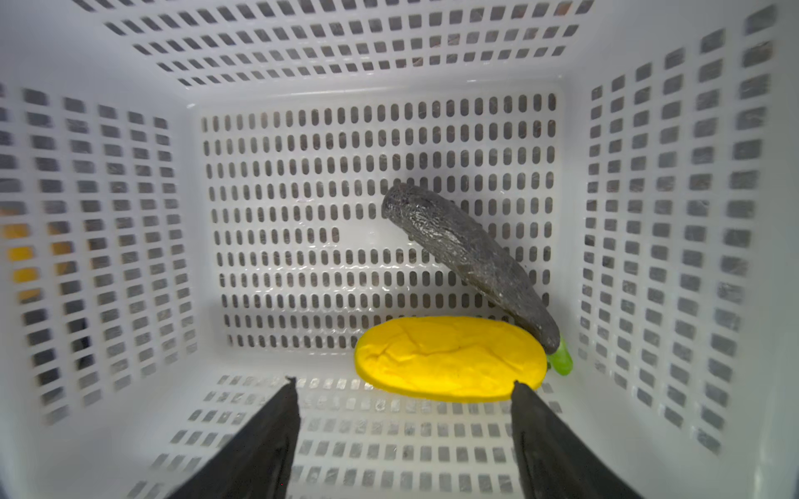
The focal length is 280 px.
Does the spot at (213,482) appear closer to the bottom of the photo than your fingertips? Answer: yes
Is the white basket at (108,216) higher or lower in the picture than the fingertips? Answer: higher
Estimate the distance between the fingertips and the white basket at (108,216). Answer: 20.3 cm
